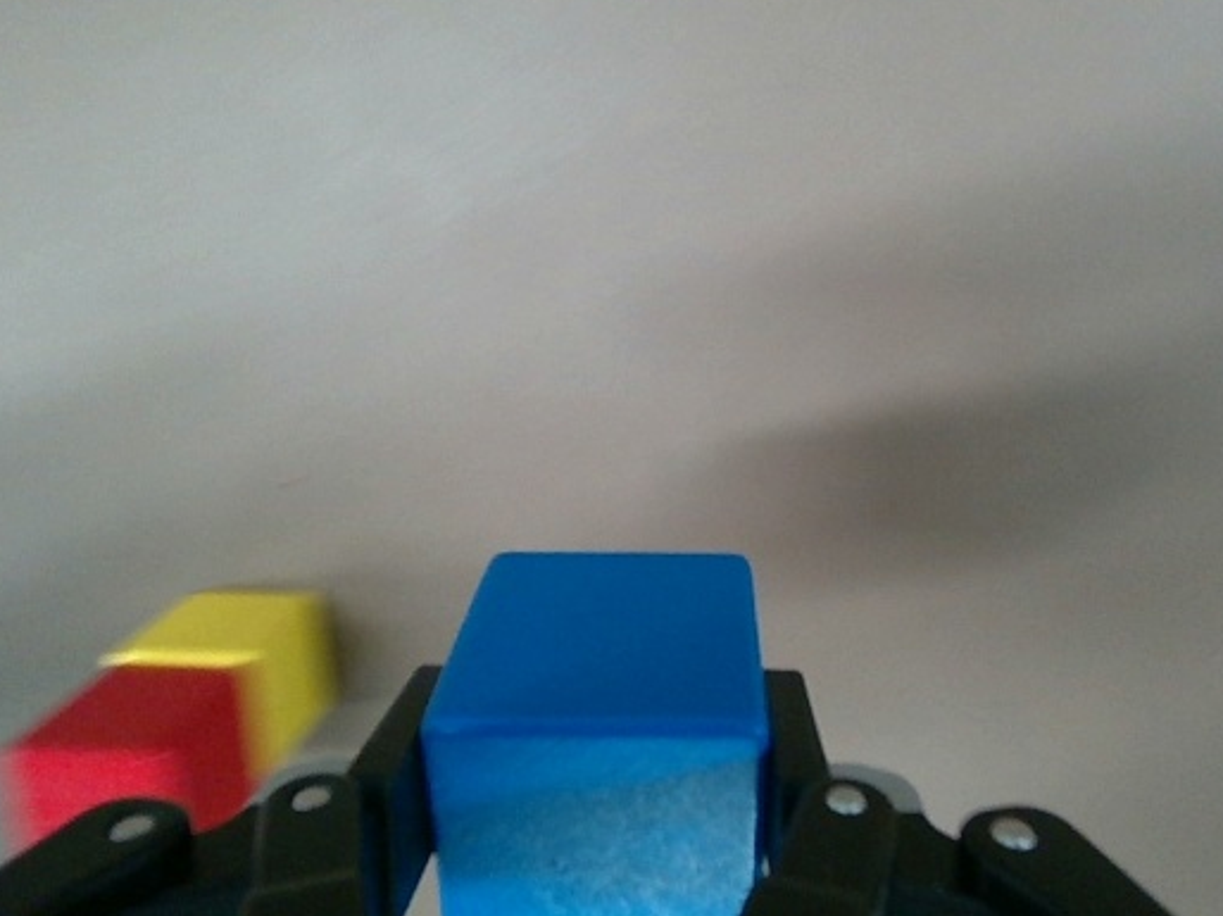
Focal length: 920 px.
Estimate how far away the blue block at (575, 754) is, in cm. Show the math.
Physical span ≈ 4.6 cm
Edge pixels: (427, 754), (762, 754)
Apparent span = 762 - 427 = 335 px
Distance from the camera = focal length × physical span / apparent span = 920 × 4.6 / 335 = 12.6 cm
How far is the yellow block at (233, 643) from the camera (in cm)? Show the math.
Physical span ≈ 6.7 cm
Edge pixels: (179, 605), (324, 709)
Apparent span = √((324 - 179)² + (709 - 605)²) = 178 px
Distance from the camera = focal length × physical span / apparent span = 920 × 6.7 / 178 = 34.6 cm
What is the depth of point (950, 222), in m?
0.302
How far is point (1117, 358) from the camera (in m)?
0.308
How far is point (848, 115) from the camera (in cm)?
29.7
